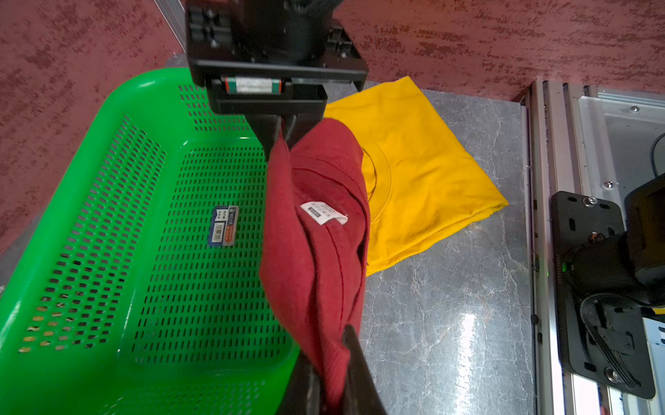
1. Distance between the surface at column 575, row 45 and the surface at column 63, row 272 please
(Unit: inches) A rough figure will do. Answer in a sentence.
Between the surface at column 575, row 45 and the surface at column 63, row 272, the distance is 28 inches.
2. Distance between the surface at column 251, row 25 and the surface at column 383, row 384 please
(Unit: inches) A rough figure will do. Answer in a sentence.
Between the surface at column 251, row 25 and the surface at column 383, row 384, the distance is 12 inches.
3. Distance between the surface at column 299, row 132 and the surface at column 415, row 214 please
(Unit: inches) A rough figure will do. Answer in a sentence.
Between the surface at column 299, row 132 and the surface at column 415, row 214, the distance is 8 inches.
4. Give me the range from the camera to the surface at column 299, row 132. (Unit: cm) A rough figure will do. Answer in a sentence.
In camera coordinates, the surface at column 299, row 132 has a depth of 18 centimetres.
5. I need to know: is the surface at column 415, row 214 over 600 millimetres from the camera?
no
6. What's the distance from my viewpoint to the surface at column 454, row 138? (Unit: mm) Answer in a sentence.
In camera coordinates, the surface at column 454, row 138 has a depth of 354 millimetres.
